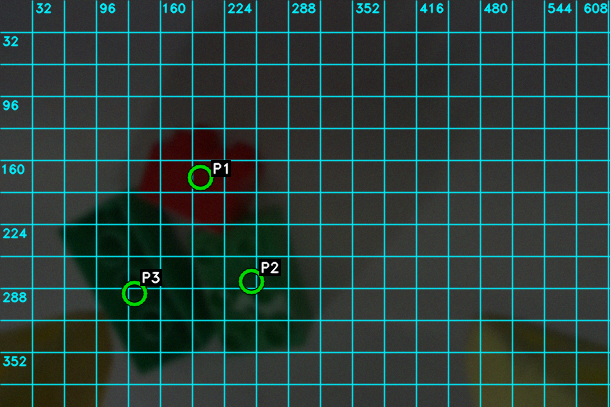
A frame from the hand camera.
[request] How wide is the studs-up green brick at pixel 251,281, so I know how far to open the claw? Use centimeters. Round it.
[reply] 3 cm
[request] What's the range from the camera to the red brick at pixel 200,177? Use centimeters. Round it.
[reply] 15 cm
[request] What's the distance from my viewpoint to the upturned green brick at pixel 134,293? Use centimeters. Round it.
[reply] 18 cm
